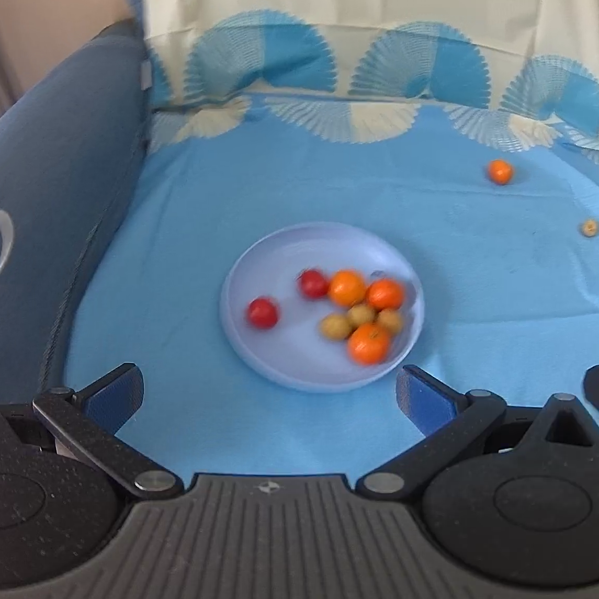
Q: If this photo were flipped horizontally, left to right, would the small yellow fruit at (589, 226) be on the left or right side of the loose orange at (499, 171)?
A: left
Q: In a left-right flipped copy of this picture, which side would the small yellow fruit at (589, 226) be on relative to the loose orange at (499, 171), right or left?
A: left
